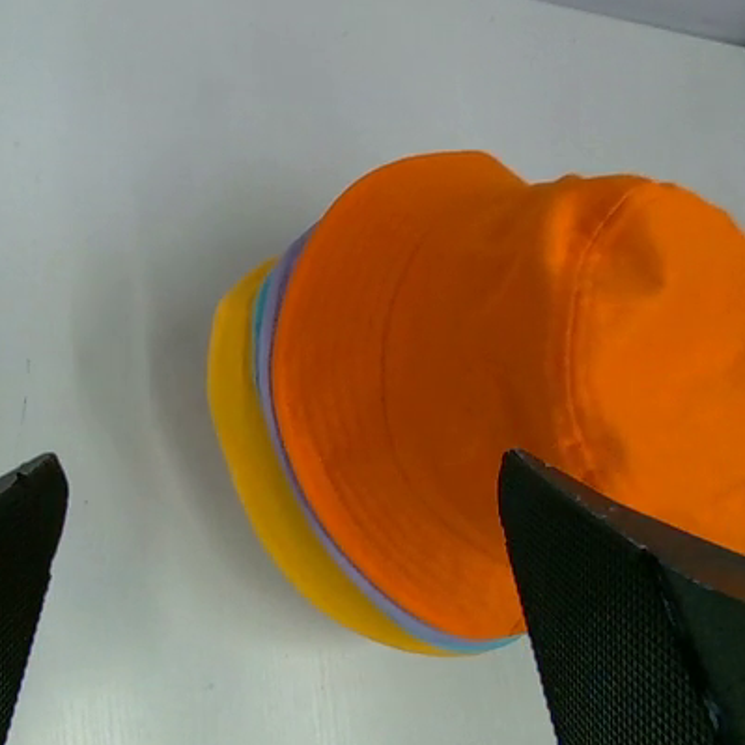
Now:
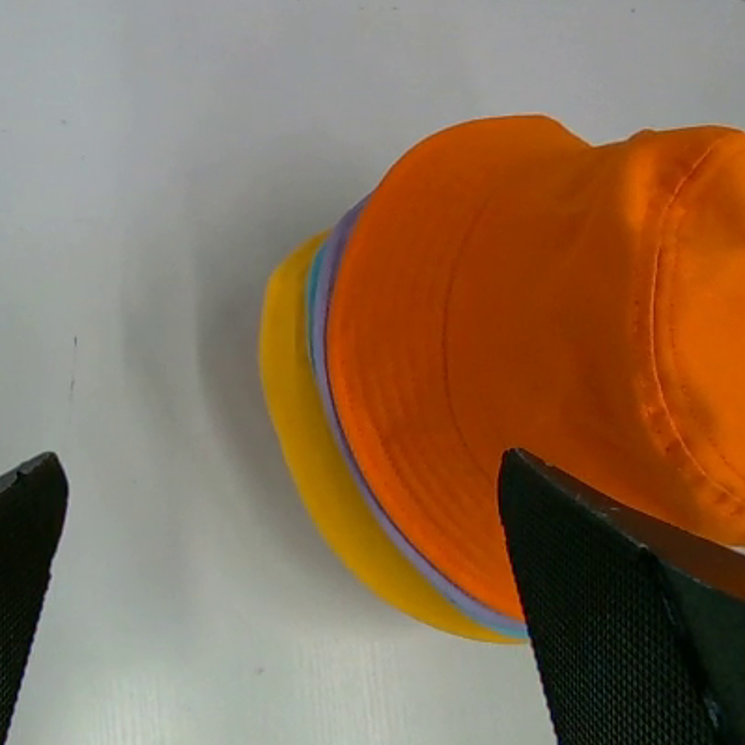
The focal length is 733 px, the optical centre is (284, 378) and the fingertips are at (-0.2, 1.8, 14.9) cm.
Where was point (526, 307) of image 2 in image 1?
[457, 342]
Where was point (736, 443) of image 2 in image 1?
[645, 473]
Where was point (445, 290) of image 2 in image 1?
[383, 323]
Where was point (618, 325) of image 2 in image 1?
[539, 363]
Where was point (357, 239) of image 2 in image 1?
[301, 271]
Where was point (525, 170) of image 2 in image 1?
[460, 209]
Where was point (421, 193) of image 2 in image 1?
[361, 229]
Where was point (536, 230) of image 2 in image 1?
[468, 269]
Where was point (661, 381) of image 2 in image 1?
[577, 417]
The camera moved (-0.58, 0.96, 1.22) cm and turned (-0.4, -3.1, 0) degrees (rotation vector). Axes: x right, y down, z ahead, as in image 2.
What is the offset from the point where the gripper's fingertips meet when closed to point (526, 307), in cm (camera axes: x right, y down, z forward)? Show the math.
Same point in image 1: (457, 342)
Lens distortion: small
With the camera's turn undone = (457, 342) rotated by (0.4, 3.1, 0) degrees = (500, 336)
Disparity in y = 336 - 307 = 29 px
Pixels from centre = 336 - 378 = -42 px
Depth = (focal length · move down - pixels from centre · move ahead) / disparity = (733 · 0.96 - (-42) · 1.22) / 29 = (703.68 - (-51.24)) / 29 = 754.92 / 29 = 26.0 cm
Right of the camera = (x - centre x) · depth / focal length = (526 - 284) · 26.0 / 733 = 8.6 cm
Down from the camera = (y - centre y) · depth / focal length = (307 - 378) · 26.0 / 733 = -2.5 cm
Offset = (right, down, depth) - fingertips = (8.6, -2.5, 26.0) - (-0.2, 1.8, 14.9) = (8.8, -4.3, 11.1) cm
Is that point where the fingertips would close? no
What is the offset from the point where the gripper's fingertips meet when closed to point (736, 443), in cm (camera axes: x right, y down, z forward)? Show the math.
Same point in image 1: (645, 473)
Lens distortion: small
With the camera's turn undone = (645, 473) rotated by (0.4, 3.1, 0) degrees = (695, 470)
Disparity in x = 695 - 736 = -41 px
Pixels from centre = 695 - 284 = 411 px
Depth = (focal length · move right - pixels from centre · move ahead) / disparity = (733 · (-0.58) - 411 · 1.22) / (-41) = (-425.14 - 501.42) / (-41) = -926.56 / (-41) = 22.6 cm
Right of the camera ≈ 14.2 cm
Down from the camera ≈ 2.0 cm
Offset = (right, down, depth) - fingertips = (14.2, 2.0, 22.6) - (-0.2, 1.8, 14.9) = (14.4, 0.2, 7.7) cm
Is that point where the fingertips would close? no
